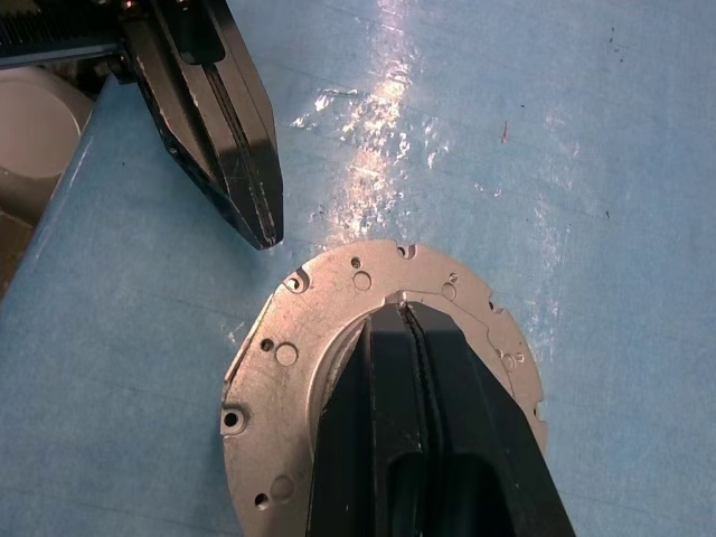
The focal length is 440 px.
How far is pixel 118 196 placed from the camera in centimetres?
17.0

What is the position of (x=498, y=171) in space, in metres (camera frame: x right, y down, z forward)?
(0.068, -0.046, 0.206)

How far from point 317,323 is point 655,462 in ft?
0.601

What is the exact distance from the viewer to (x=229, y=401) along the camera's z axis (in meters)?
0.095

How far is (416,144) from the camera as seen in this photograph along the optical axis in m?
0.201

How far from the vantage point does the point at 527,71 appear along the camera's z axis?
221 mm

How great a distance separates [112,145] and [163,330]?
0.252ft

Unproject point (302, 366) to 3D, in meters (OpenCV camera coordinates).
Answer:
(-0.011, 0.022, 0.101)

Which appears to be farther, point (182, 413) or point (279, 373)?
point (182, 413)

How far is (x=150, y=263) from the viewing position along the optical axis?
16.6 cm

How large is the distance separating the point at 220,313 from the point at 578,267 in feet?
0.532

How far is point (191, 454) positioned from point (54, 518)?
0.154 ft

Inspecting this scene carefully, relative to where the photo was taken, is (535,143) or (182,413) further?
(535,143)

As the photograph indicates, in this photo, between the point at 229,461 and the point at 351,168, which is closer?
the point at 229,461

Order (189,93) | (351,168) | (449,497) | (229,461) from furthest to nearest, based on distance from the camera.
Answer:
(351,168) → (189,93) → (229,461) → (449,497)

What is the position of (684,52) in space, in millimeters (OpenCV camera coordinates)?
(179, -118, 238)

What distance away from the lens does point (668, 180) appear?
222 millimetres

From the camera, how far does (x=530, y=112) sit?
21.7 centimetres

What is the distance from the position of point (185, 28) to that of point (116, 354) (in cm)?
11.1

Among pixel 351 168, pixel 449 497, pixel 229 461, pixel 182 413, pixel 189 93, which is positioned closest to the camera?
pixel 449 497

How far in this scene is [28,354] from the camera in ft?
0.508

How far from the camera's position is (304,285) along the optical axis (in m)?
0.109

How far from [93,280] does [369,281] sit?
4.36 inches
